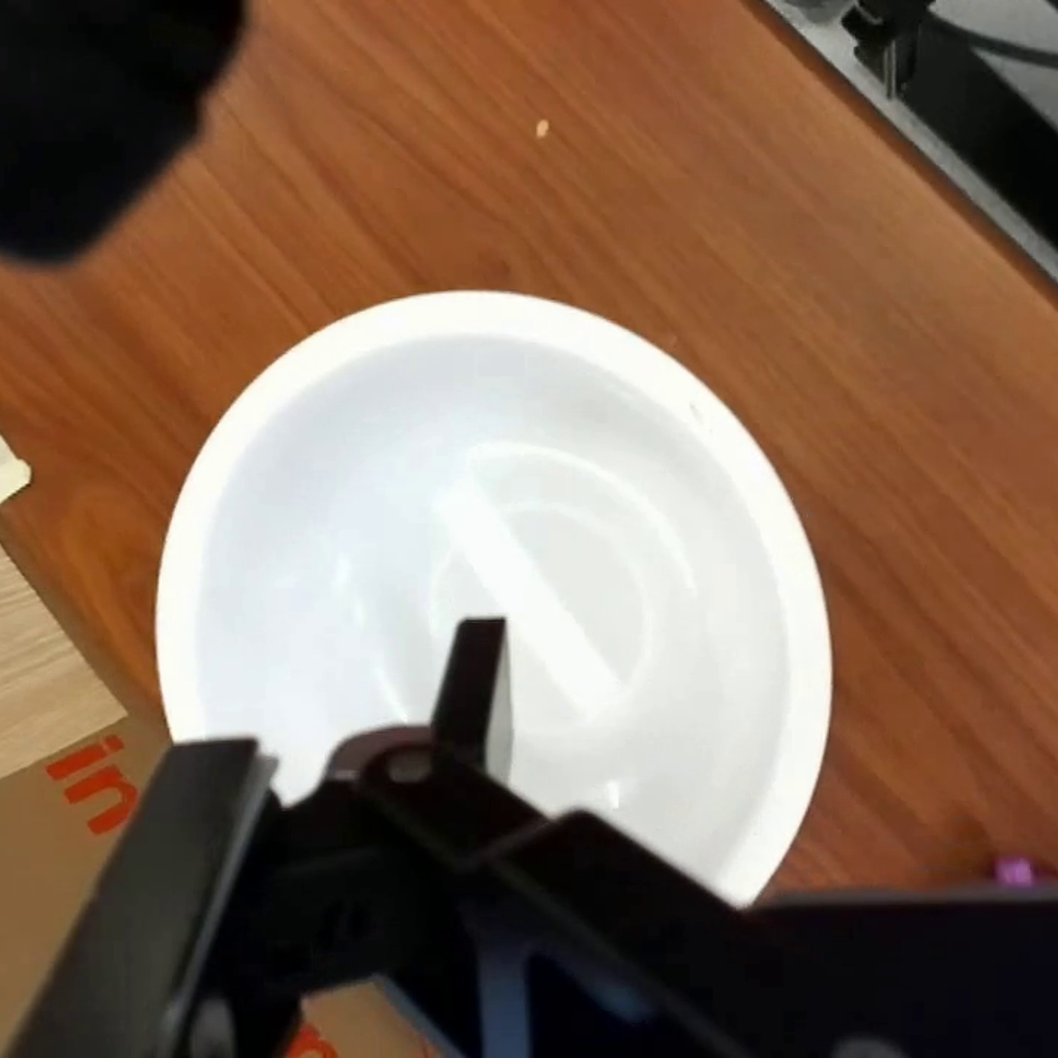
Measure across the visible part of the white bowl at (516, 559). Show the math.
Actual span ≈ 20.4 cm
Edges: (179, 497), (829, 642)
Span in the image = √((829 - 179)² + (642 - 497)²) = 666 px
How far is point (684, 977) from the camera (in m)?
0.08
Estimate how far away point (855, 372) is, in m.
0.34
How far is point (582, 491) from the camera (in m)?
0.37
